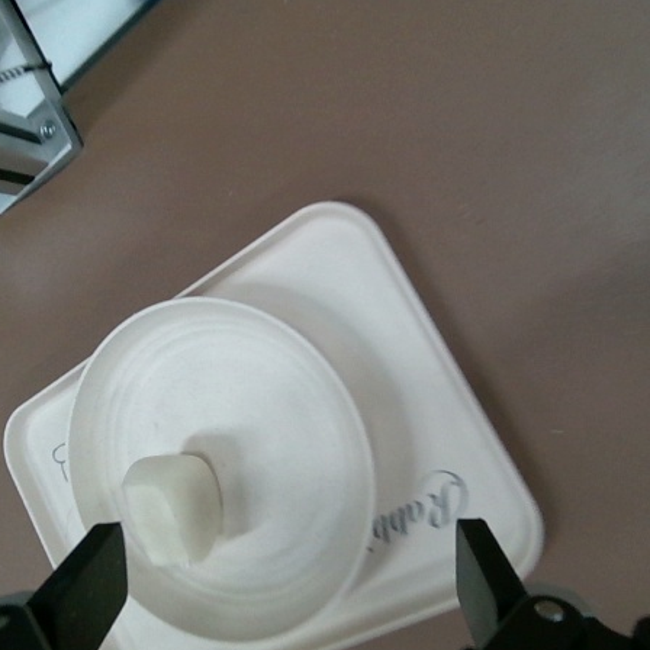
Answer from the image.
- The tray seen at (322, 272) is the target. How far do I shift sideways and vertically to align?
(a) right by 9 mm; up by 72 mm
(b) right by 9 mm; down by 72 mm
- a
- The round plate seen at (206, 377) is the target. How far do I shift sideways and vertically to align?
(a) left by 61 mm; up by 8 mm
(b) right by 61 mm; up by 8 mm
- a
- Robot self-check: advance 80 mm in gripper direction; still short of the round plate seen at (206, 377)?
(a) No
(b) Yes
- b
- Report the distance the tray seen at (322, 272) lies ahead of the fingertips along the gripper's heading.
(a) 106 mm
(b) 227 mm
(c) 155 mm
- c
